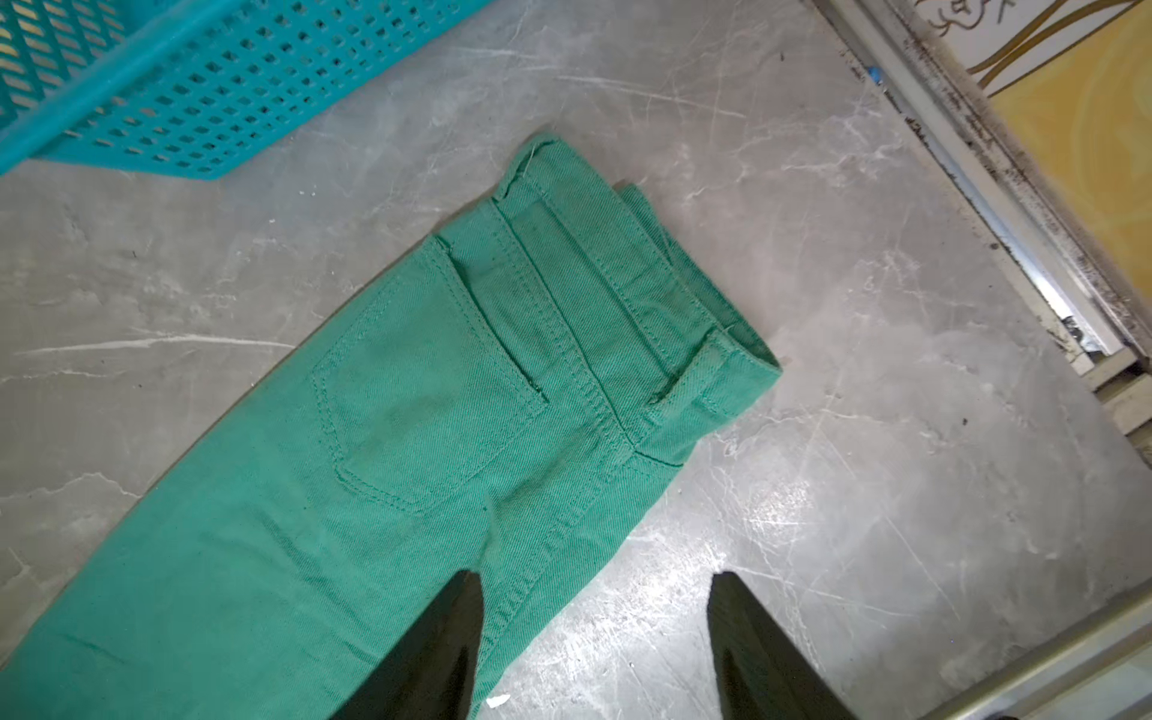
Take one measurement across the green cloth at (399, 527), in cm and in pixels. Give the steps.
Real size ≈ 24.4 cm
Edge pixels: (252, 390), (526, 645)
Size in the image = √((526 - 252)² + (645 - 390)²) = 374 px
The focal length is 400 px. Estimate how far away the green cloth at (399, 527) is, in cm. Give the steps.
Depth = focal length · real size / size in the image = 400 · 24.4 / 374 = 26.1 cm
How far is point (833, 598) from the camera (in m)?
0.239
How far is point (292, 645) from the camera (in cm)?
27.6
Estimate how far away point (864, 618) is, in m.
0.238
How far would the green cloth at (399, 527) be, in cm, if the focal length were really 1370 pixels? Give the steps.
Depth = focal length · real size / size in the image = 1370 · 24.4 / 374 = 89.4 cm
